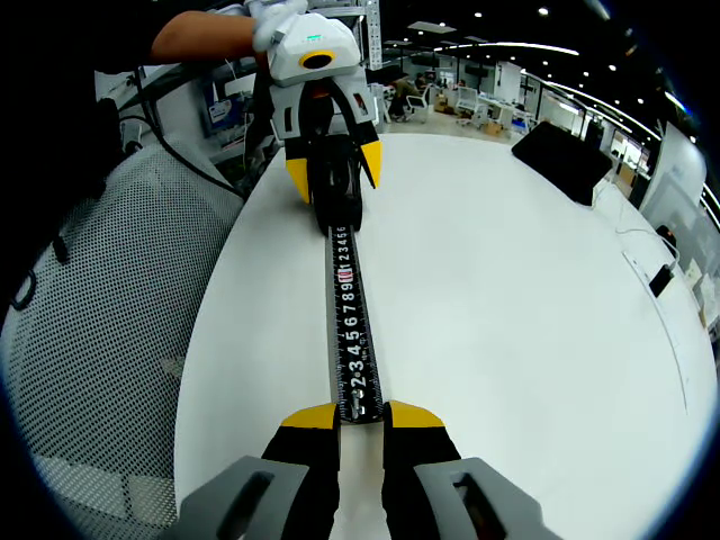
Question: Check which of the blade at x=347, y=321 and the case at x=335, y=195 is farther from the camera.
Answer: The case lies farther out.

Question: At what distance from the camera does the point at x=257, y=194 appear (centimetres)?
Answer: I'd say 30.2 centimetres.

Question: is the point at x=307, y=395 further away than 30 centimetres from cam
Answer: no

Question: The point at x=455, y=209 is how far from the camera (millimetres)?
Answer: It's 249 millimetres away.

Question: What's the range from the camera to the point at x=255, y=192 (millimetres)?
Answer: That's 306 millimetres.

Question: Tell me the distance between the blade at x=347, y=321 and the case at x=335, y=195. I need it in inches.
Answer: The distance is about 4.5 inches.

